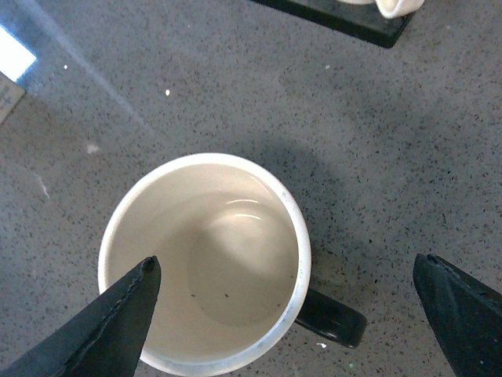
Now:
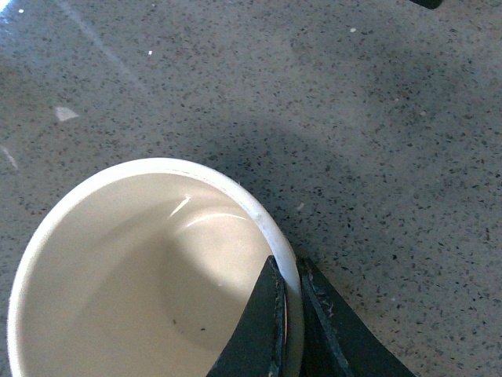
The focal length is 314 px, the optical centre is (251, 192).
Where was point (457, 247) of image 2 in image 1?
[421, 230]
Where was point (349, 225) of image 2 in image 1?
[332, 218]
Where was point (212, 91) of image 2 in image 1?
[217, 119]
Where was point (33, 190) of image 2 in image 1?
[73, 204]
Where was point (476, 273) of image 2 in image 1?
[437, 250]
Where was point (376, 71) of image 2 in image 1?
[347, 97]
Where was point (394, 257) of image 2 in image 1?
[370, 241]
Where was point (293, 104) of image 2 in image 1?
[283, 126]
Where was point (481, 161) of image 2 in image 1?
[434, 161]
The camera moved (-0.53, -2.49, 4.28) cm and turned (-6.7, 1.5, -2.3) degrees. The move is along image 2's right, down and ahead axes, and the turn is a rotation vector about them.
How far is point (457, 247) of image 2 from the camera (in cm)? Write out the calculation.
Match in image 1: (421, 230)
Lens distortion: small
Corrected for the turn = (421, 230) rotated by (6.7, -1.5, 2.3) degrees = (408, 199)
Parallax in x = 408 - 457 = -49 px
Pixels from centre = 408 - 251 = 157 px
Depth = (focal length × move right - pixels from centre × move ahead) / parallax = (314 × (-0.53) - 157 × 4.28) / (-49) = (-166.42 - 671.96) / (-49) = -838.38 / (-49) = 17.1 cm
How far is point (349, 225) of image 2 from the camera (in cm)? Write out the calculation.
Match in image 1: (332, 218)
Lens distortion: small
Corrected for the turn = (332, 218) rotated by (6.7, -1.5, 2.3) degrees = (323, 184)
Parallax in y = 184 - 225 = -41 px
Pixels from centre = 184 - 192 = -8 px
Depth = (focal length × move down - pixels from centre × move ahead) / parallax = (314 × (-2.49) - (-8) × 4.28) / (-41) = (-781.86 - (-34.24)) / (-41) = -747.62 / (-41) = 18.2 cm
